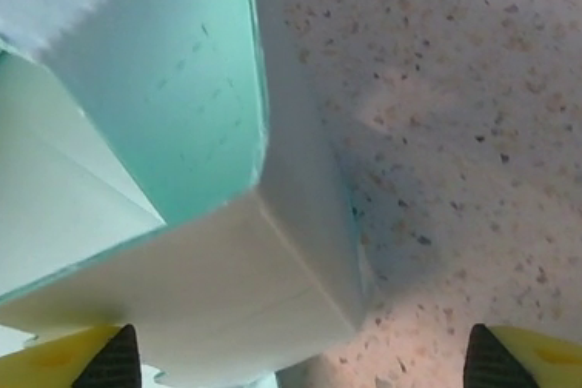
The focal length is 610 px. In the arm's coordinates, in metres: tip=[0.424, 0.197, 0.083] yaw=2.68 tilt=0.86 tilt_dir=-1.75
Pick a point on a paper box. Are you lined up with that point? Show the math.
Paper box: pixel (53, 214)
Going straight down, the gripper lands at: (385, 357)
Offset right in the image ≈ -0.113 m
Offset up in the image ≈ 0.047 m
Image right, in the arm's axes = (cos(yaw), sin(yaw)) = (cos(2.68), sin(2.68)) = (-0.895, 0.445)
Image up, in the arm's axes = (-sin(yaw), cos(yaw)) = (-0.445, -0.895)
Move = offset right · image right + offset up · image up = -0.113 · (-0.895, 0.445) + 0.047 · (-0.445, -0.895) = (0.080, -0.092) m
Goal = tip + move = (0.424, 0.197) + (0.080, -0.092) = (0.504, 0.105) m
Distance to move = √(0.080² + (-0.092)²) = 0.122 m
Lined up (within 0.02 m)? 0.122 ≥ 0.02, so no
